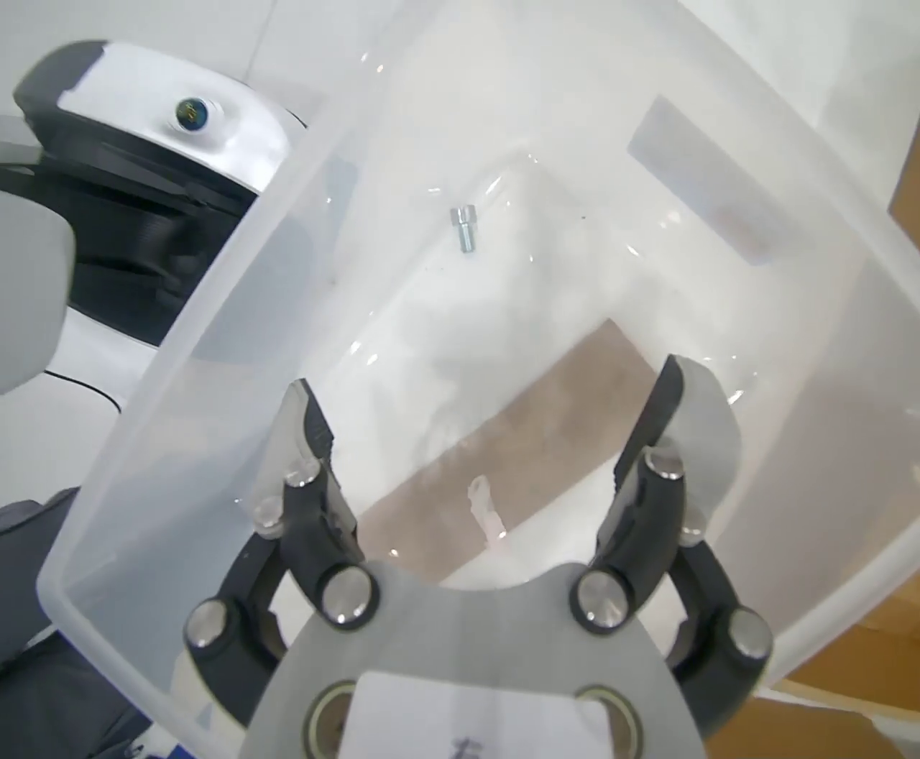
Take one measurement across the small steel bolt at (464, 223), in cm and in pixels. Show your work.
Real size ≈ 2.4 cm
Edges: (462, 206), (468, 253)
Apparent size = √((468 - 462)² + (253 - 206)²) = 47 px
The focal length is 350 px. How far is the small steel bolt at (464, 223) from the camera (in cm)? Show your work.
Distance from the camera = focal length · real size / apparent size = 350 · 2.4 / 47 = 17.9 cm
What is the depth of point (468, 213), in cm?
17.5
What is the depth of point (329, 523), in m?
0.072
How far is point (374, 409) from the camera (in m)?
0.194
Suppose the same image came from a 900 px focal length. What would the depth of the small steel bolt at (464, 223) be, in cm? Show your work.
Distance from the camera = focal length · real size / apparent size = 900 · 2.4 / 47 = 46.0 cm
